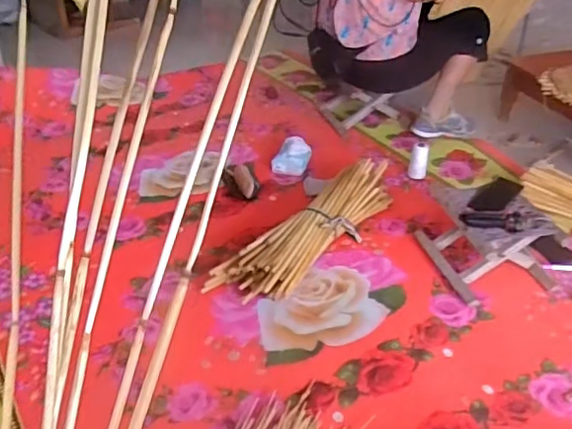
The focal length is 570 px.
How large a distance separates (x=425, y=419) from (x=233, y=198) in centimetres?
84.4

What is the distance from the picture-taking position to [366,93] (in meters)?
2.036

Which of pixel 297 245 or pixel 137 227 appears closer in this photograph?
pixel 297 245

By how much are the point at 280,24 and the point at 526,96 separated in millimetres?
933

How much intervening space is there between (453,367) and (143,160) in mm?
1103

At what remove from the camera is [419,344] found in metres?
1.227

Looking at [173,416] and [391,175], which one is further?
[391,175]

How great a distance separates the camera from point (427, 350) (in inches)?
47.79

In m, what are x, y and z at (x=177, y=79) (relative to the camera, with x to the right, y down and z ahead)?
(-0.454, -0.565, 2.423)

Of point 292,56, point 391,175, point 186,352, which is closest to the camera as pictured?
point 186,352

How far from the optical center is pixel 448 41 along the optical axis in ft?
6.721

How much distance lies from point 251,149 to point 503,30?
1.128m

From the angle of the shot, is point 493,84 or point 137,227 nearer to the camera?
point 137,227

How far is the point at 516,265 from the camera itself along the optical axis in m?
1.410

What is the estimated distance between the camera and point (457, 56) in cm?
196.8

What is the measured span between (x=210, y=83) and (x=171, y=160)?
766mm

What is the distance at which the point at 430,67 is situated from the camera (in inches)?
82.32

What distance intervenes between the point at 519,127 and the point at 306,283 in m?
1.227

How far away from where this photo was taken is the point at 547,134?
206.6 centimetres

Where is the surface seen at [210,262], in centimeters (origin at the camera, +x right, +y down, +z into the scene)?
(-18.6, 11.9, 143.2)

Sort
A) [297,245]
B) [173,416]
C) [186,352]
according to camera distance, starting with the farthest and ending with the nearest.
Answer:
[297,245] > [186,352] > [173,416]

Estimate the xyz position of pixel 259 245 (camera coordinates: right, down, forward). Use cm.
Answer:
(-6.0, 7.1, 130.7)

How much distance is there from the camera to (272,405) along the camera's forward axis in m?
1.062
